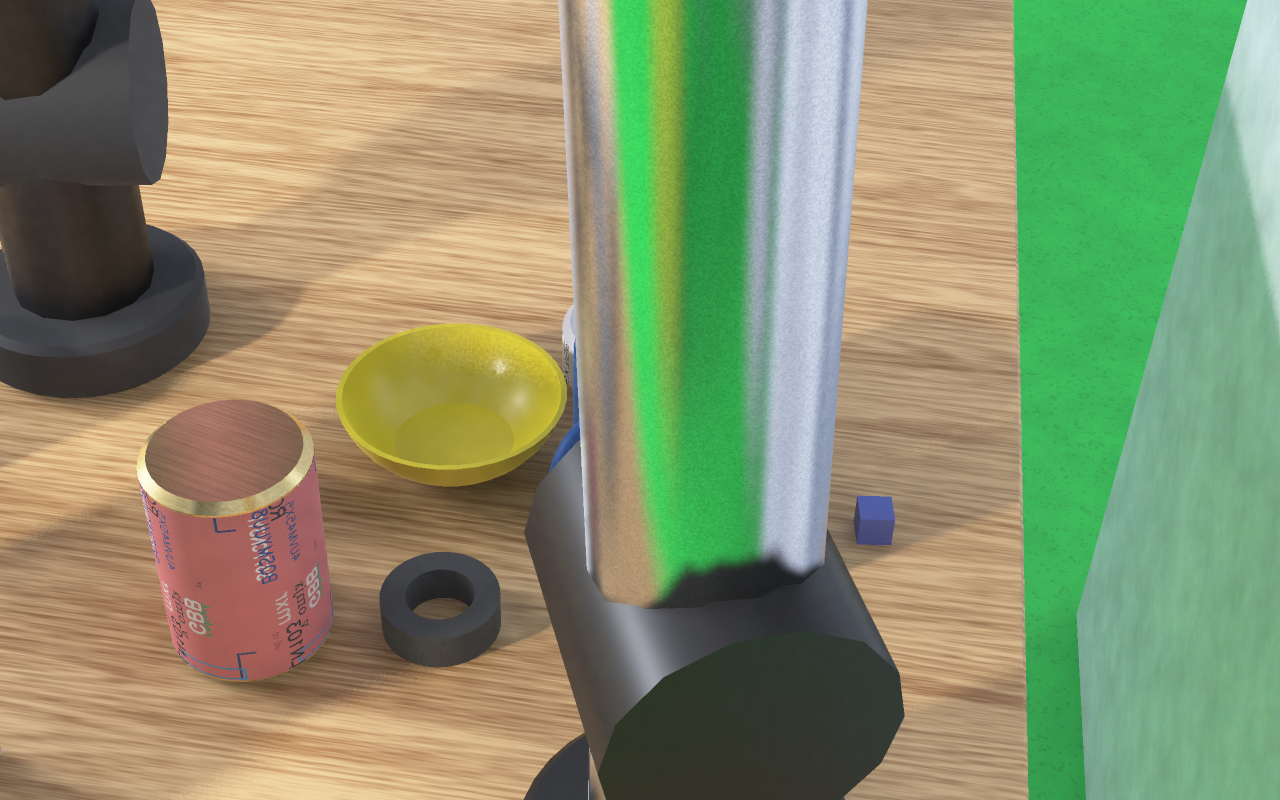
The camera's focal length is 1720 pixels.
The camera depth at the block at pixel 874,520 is 84.4 cm.
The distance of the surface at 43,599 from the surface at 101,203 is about 20.9 cm.
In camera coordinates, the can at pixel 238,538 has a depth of 71.4 cm.
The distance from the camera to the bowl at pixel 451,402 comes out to 92.3 cm.
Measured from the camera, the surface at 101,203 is 88.5 cm away.
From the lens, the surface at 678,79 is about 41.7 cm away.
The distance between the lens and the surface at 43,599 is 80.9 cm.
